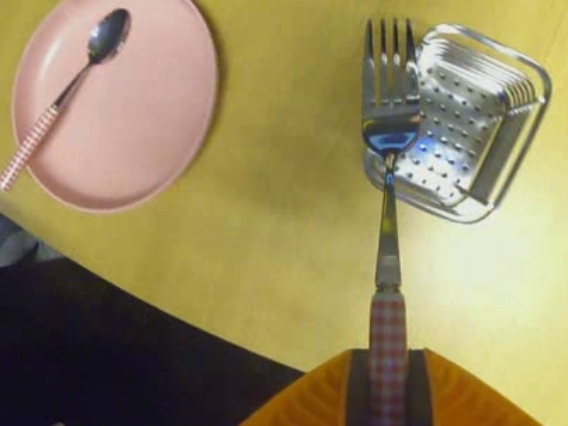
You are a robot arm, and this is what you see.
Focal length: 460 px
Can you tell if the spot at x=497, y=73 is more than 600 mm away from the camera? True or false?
False.

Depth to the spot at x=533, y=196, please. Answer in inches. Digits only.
11.2

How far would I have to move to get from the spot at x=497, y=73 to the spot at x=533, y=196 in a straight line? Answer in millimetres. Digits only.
102

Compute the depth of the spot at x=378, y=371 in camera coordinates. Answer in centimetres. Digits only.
12.8

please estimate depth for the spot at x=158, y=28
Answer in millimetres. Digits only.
338

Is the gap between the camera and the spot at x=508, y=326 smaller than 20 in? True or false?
True.

